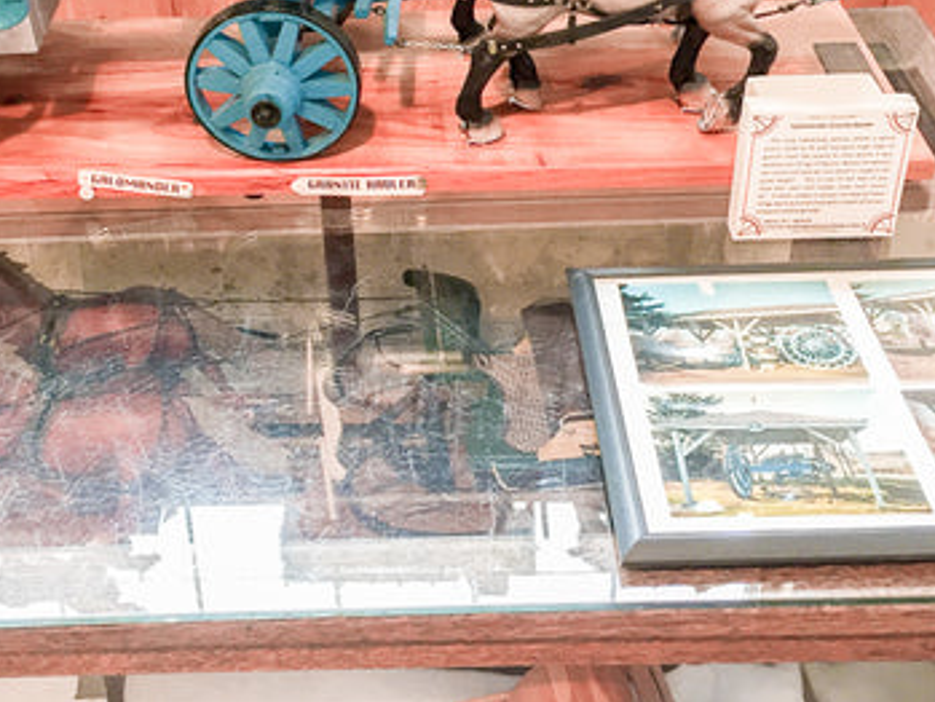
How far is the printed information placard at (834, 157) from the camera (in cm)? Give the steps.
Edge pixels: (733, 159), (910, 159)
Real size ≈ 16.0 cm
Size in pixels = 910 - 733 = 177 px
Focal length ≈ 1330 px
Depth = focal length × real size / size in pixels = 1330 × 16.0 / 177 = 120.2 cm
